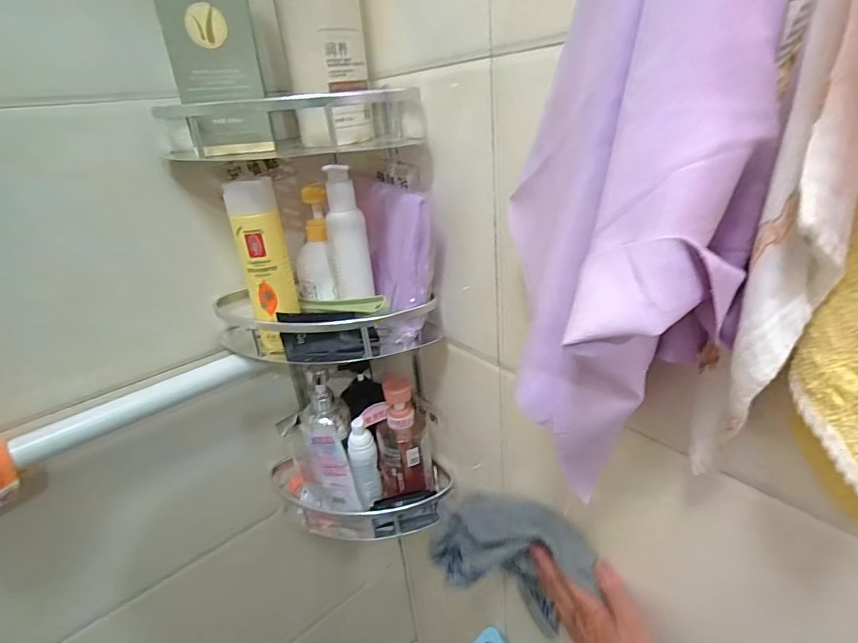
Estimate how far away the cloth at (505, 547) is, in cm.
55.9
